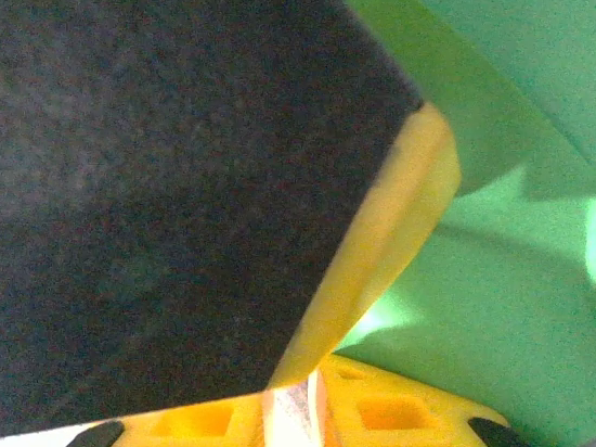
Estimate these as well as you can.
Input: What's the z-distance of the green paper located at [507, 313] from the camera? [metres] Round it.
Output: Estimated at 0.07 m.
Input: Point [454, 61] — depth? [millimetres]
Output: Point [454, 61] sits about 70 mm away.
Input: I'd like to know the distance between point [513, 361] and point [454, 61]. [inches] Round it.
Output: Around 2 in, point to point.
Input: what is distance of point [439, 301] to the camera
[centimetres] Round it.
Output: Roughly 8 cm from the viewpoint.
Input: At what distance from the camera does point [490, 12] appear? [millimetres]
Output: Maybe 68 mm.
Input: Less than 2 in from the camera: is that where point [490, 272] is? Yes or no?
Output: no
